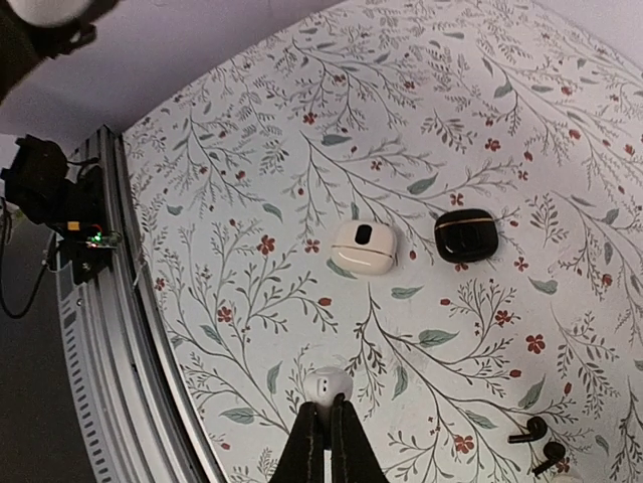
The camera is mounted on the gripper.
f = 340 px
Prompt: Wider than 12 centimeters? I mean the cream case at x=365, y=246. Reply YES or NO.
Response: NO

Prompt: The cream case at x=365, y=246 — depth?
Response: 27.5 centimeters

